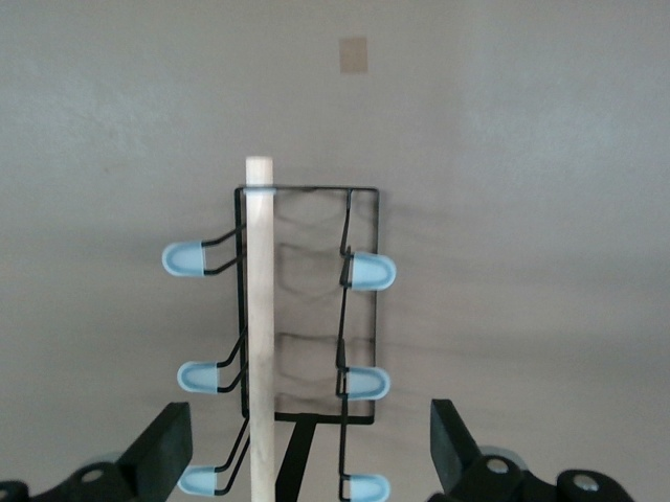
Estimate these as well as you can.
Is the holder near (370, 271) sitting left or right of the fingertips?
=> right
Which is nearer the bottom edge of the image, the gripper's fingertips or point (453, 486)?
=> point (453, 486)
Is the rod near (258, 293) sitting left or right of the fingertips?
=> left
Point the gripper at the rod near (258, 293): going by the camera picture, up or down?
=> up
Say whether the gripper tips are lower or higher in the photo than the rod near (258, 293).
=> lower
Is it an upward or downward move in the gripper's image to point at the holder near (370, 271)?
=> up
